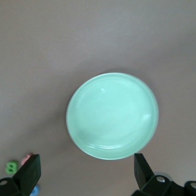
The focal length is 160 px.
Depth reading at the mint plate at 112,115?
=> 36.7 centimetres or so.
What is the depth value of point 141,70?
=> Approximately 35.5 centimetres.
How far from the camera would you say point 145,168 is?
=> It's roughly 11.9 centimetres from the lens.
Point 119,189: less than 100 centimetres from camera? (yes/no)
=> Yes
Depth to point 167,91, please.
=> Roughly 36.9 centimetres from the viewpoint.
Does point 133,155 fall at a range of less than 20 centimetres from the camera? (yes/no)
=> No
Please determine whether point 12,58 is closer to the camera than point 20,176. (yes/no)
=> No
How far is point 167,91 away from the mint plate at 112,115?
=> Close to 13.9 centimetres.
